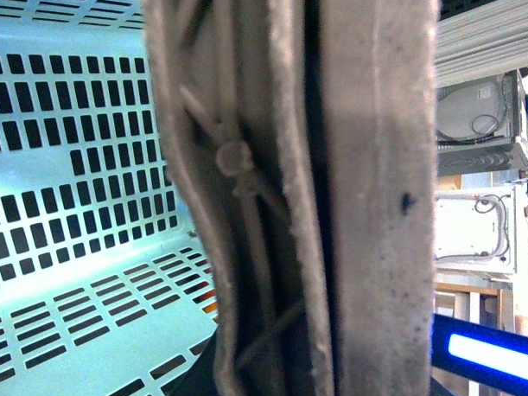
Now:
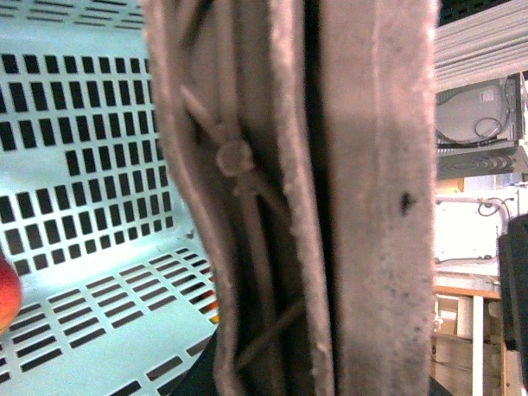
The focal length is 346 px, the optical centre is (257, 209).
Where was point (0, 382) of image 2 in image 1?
out of view
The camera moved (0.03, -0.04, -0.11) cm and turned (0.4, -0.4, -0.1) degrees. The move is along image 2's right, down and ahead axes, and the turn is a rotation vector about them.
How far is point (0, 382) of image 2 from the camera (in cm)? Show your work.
Match in image 1: out of view, so can't triangulate
Estimated depth ≈ 21.5 cm
